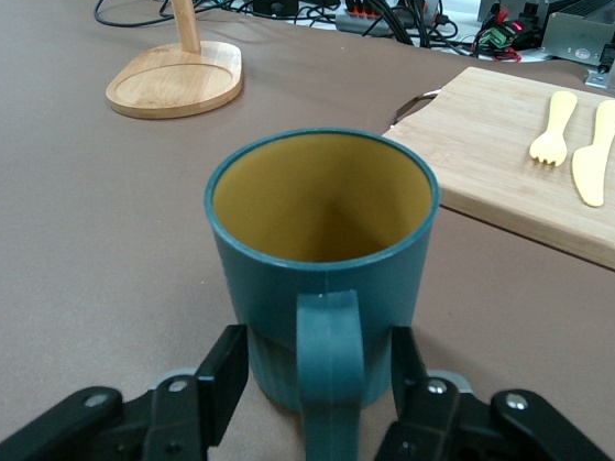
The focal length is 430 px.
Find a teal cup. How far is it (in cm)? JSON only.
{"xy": [320, 213], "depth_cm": 19.9}
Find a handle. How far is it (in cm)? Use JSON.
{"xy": [330, 340], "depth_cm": 11.0}
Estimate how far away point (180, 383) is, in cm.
11.5
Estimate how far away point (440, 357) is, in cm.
20.6
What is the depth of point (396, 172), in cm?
17.4
